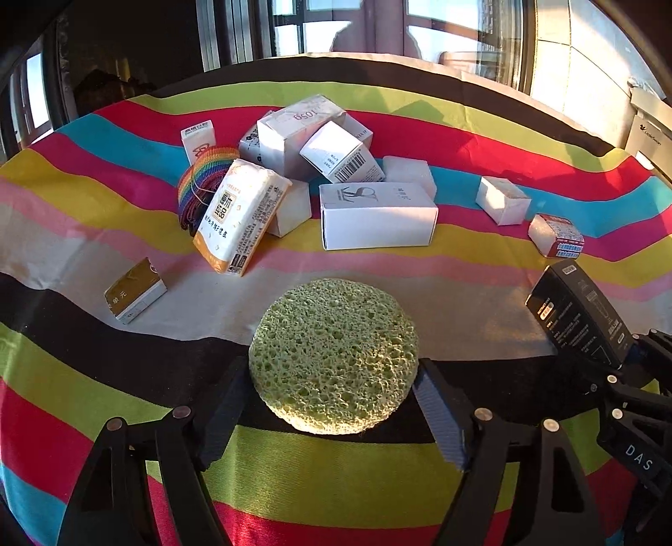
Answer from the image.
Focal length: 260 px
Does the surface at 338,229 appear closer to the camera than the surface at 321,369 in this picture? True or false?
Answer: False.
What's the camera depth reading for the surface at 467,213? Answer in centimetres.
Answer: Around 22.4 centimetres.
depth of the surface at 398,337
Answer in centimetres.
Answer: Around 10.1 centimetres.
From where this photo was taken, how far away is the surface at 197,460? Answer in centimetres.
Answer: Around 5.4 centimetres.
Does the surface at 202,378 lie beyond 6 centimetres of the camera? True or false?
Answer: True.
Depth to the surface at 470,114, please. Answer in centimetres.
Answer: Around 24.7 centimetres.
